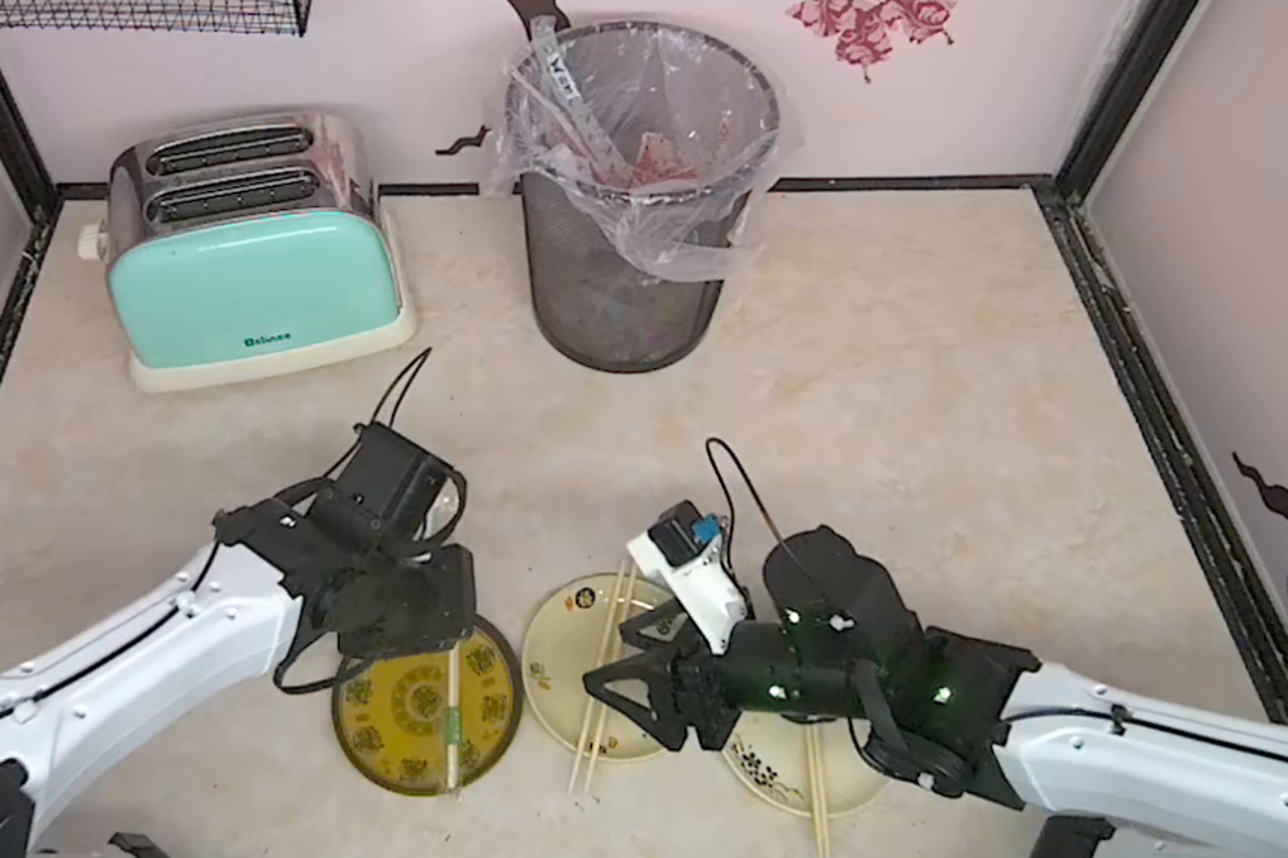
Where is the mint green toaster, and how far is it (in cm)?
(247, 247), 94.2 cm
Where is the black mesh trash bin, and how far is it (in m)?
(640, 151), 1.096 m
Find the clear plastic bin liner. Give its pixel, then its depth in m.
(672, 132), 1.059 m
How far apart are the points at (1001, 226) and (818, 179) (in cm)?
20.6
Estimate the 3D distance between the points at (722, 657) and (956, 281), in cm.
61.3
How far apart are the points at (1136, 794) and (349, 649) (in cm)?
48.3
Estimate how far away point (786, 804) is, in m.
0.812
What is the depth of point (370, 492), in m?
0.674
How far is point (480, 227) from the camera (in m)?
1.192
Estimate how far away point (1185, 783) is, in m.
0.513
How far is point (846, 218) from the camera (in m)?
1.216
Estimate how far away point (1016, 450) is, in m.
1.030
